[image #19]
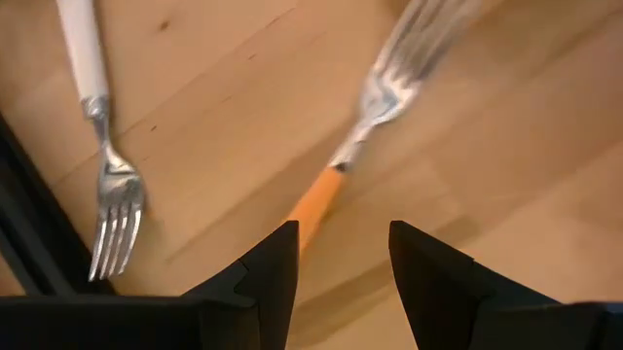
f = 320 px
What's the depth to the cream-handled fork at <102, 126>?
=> ~6.5 in
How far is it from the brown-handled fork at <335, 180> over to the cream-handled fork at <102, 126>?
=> ~5.0 in
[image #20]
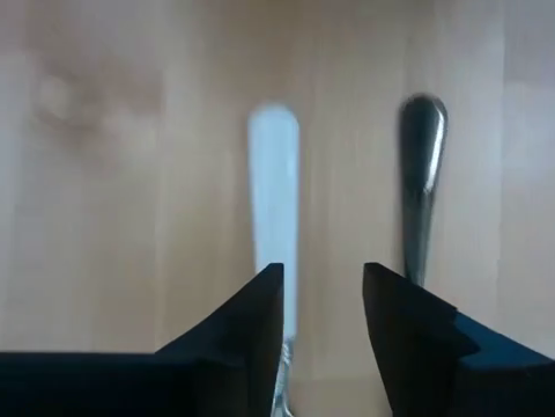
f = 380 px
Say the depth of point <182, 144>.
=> ~5.7 in
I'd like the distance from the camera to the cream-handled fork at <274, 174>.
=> ~6.0 in
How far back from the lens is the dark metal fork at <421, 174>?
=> ~6.5 in
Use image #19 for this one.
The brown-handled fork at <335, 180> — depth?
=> ~6.0 in
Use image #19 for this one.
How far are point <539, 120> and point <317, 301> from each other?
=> ~5.4 in
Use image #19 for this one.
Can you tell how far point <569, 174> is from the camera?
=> ~5.8 in
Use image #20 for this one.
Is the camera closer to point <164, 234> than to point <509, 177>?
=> yes
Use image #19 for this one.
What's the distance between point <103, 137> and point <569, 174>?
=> ~9.2 in
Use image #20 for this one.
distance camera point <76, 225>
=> ~5.4 in
